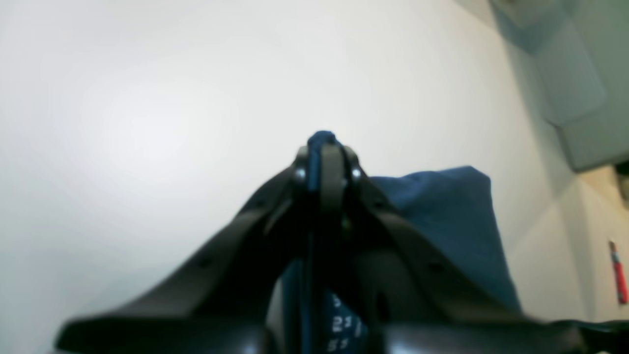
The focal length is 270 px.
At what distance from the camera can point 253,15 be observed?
0.862ft

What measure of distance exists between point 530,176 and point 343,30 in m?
0.36

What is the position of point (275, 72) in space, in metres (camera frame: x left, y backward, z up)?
(0.041, -0.251, 0.101)

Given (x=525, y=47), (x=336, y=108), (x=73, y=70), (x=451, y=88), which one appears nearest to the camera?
(x=73, y=70)

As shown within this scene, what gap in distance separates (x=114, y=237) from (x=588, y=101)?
73.5 cm

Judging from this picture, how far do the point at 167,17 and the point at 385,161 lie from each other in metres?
0.23

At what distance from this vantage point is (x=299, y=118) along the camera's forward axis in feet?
0.80

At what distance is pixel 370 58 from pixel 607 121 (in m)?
0.47

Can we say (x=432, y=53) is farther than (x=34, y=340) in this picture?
Yes

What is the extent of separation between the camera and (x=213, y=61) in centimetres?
22.5

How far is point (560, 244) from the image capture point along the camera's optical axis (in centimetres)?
38.8

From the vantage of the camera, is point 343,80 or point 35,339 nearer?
point 35,339

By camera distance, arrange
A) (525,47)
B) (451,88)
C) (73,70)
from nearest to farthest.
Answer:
(73,70), (451,88), (525,47)

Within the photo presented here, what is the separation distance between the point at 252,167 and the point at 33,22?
17.3 cm

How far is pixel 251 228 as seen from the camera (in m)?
0.07

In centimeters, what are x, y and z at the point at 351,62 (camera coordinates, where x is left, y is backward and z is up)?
(-3.6, -30.7, 13.5)

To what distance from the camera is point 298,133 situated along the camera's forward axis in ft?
0.78

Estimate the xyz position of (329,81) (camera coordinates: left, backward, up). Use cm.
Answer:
(-1.0, -28.0, 10.3)

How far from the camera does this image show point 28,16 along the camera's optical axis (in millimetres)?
173

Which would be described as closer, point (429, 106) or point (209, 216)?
point (209, 216)

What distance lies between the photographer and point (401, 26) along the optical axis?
0.39m

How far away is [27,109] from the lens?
0.512 feet

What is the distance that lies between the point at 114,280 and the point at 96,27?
7.06 inches
